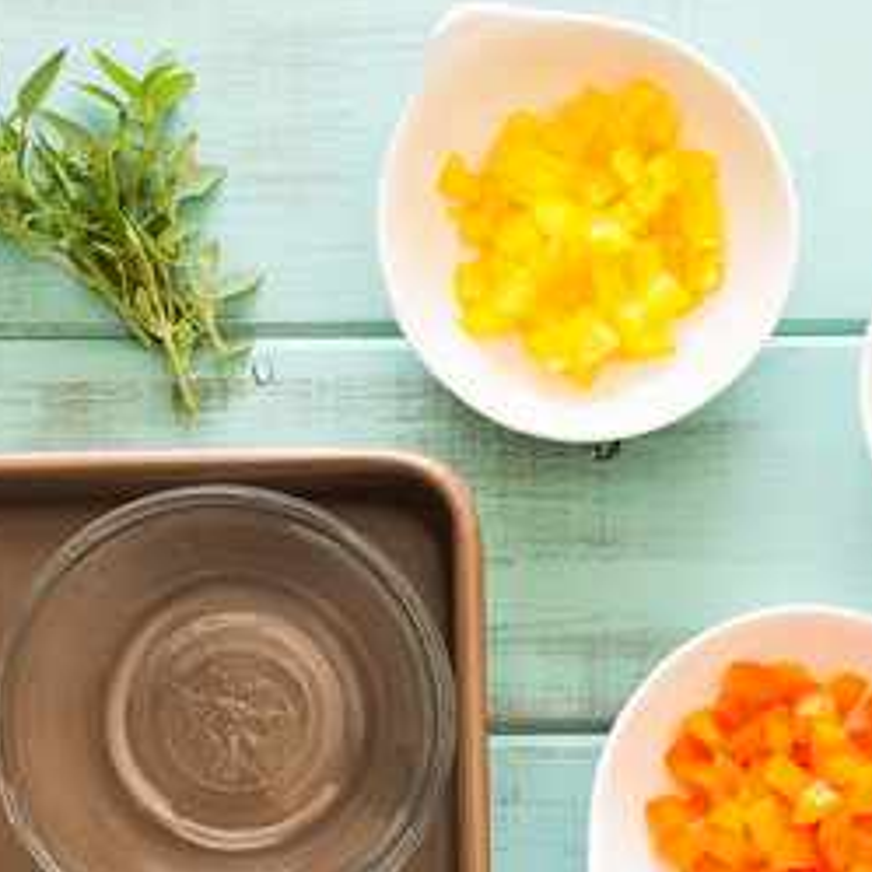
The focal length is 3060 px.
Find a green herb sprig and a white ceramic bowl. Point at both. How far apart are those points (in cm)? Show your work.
Green herb sprig: at (64, 190), depth ~ 70.4 cm
White ceramic bowl: at (541, 82), depth ~ 70.9 cm
Offset across the image ~ 11.2 cm
Depth offset = 70.9 - 70.4 = 0.5 cm
Total distance = sqrt(offset across the image**2 + depth offset**2) = sqrt(11.2**2 + 0.5**2) = 11.2 cm
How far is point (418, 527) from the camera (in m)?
0.677
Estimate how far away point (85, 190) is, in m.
0.704
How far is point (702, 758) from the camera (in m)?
0.707
